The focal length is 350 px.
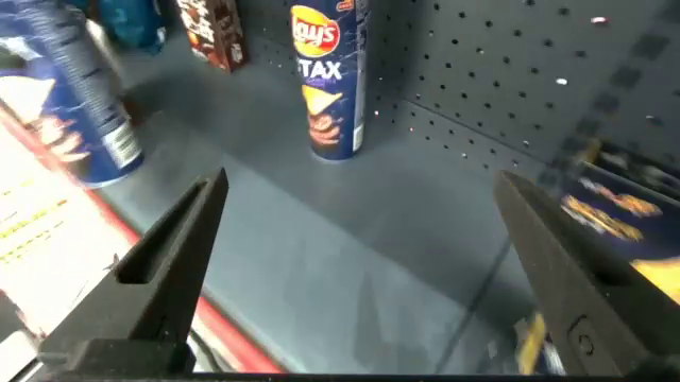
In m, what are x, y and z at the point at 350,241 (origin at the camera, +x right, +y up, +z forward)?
(0.012, -0.057, 0.387)

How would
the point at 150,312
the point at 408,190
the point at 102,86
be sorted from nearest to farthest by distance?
the point at 150,312 < the point at 102,86 < the point at 408,190

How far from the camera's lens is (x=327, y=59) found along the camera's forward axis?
12.29 inches

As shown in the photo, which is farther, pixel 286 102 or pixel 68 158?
pixel 286 102

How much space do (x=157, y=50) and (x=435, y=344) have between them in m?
0.591

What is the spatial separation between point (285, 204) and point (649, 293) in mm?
363

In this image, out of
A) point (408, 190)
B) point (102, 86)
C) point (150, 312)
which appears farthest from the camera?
point (408, 190)

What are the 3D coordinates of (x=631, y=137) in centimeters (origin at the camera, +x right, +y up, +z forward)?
(27.3, 4.9, 32.3)

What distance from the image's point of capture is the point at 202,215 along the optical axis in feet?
0.330

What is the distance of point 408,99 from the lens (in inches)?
17.36

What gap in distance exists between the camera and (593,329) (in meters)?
0.075

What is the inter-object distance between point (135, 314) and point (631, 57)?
1.236 feet

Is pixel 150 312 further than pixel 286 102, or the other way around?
pixel 286 102

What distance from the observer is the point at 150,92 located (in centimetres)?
52.3

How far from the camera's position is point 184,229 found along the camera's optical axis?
90mm

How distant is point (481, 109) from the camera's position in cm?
39.3

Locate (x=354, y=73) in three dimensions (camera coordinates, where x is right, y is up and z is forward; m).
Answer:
(0.014, 0.110, 0.328)

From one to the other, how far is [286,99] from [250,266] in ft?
0.877

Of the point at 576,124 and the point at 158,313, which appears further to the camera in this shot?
the point at 576,124

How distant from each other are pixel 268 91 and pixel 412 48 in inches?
9.31

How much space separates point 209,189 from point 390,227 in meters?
0.311

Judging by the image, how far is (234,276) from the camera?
35.7 cm

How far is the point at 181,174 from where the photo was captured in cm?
43.4
